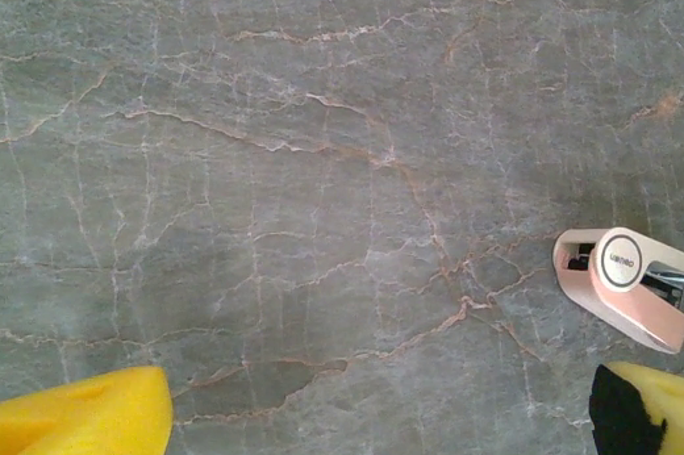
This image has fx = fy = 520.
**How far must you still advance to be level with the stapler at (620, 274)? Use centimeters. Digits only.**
10.5

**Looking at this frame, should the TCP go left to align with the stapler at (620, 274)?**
no

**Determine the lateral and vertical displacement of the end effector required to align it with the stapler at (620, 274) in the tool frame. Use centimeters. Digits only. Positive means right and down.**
9.6, 4.4

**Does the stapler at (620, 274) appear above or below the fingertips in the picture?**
above

